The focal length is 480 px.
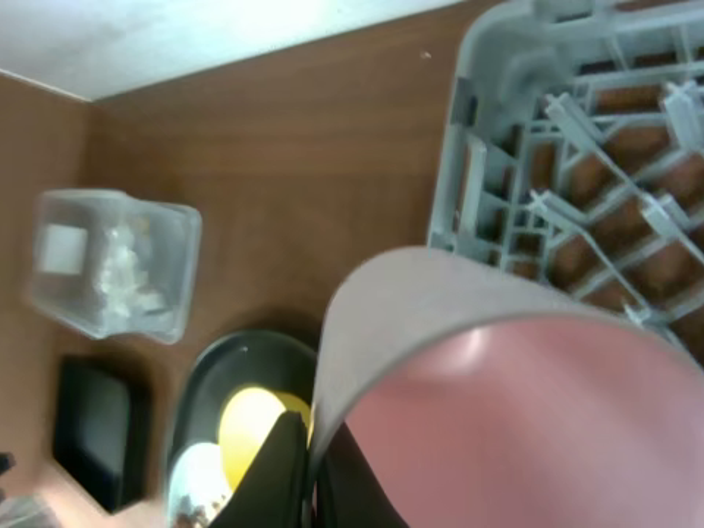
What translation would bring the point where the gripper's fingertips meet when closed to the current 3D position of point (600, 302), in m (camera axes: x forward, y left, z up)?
(0.223, -0.166, 0.010)

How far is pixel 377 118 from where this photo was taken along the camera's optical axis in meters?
0.461

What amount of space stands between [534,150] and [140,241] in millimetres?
508

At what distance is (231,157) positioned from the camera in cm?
60.1

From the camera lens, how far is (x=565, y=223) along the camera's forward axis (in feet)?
1.058

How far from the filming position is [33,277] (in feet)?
2.411

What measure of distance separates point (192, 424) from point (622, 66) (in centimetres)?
56.8

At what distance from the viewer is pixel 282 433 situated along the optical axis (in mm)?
81

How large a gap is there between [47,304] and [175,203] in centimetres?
25.9

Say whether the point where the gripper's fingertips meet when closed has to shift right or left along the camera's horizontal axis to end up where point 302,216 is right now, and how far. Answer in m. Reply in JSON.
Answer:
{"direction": "left", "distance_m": 0.045}

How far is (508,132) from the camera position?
0.345m

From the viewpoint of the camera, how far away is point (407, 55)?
44.8 centimetres

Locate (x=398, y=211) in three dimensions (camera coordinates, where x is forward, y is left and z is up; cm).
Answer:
(43.7, -4.1, 4.7)

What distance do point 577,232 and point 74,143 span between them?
92.3 cm

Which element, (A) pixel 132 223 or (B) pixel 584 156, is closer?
(B) pixel 584 156

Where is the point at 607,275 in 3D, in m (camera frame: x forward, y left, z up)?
(0.314, -0.160, -0.007)

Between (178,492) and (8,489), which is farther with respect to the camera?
(8,489)

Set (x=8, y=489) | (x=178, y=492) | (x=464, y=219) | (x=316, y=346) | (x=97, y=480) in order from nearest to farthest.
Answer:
(x=464, y=219)
(x=316, y=346)
(x=178, y=492)
(x=97, y=480)
(x=8, y=489)

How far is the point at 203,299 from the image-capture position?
0.606 m

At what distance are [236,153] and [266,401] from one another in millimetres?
314

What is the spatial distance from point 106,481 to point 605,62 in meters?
0.820

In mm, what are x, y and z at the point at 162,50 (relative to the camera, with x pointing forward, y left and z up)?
(619, 257, 289)

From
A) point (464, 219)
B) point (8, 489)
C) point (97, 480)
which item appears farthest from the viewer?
point (8, 489)

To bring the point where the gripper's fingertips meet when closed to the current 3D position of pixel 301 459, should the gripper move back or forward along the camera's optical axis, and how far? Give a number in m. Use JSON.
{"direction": "back", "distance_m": 0.020}

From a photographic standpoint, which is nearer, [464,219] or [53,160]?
[464,219]

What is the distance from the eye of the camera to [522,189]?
35.7cm

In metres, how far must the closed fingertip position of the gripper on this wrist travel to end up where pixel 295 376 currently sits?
0.406
